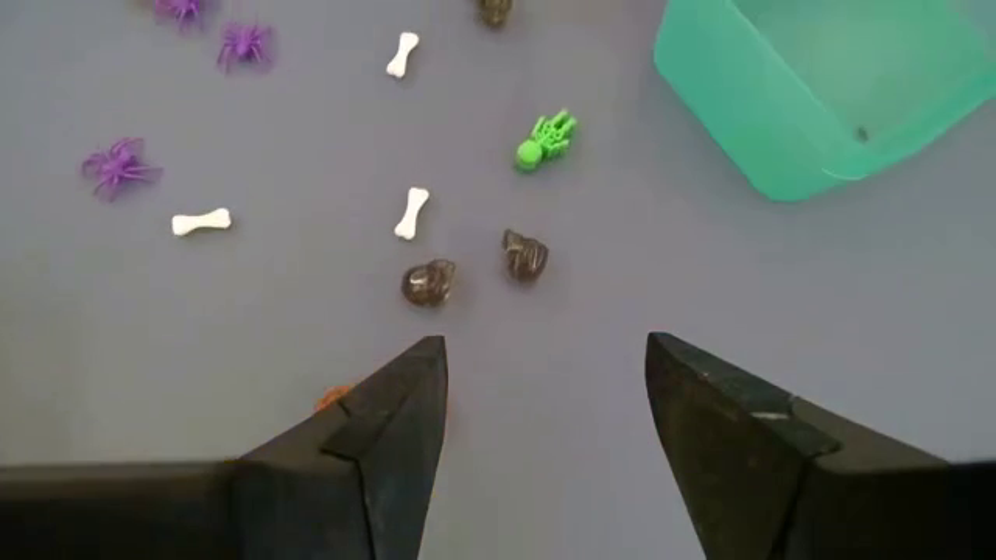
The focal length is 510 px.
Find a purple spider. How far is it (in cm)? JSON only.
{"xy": [243, 38], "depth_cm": 25.3}
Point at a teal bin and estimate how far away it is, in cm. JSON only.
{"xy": [825, 84], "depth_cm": 26.5}
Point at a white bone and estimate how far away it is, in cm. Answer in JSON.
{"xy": [416, 193], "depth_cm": 23.6}
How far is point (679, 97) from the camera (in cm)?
25.8
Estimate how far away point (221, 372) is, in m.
0.215
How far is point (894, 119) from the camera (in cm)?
26.1
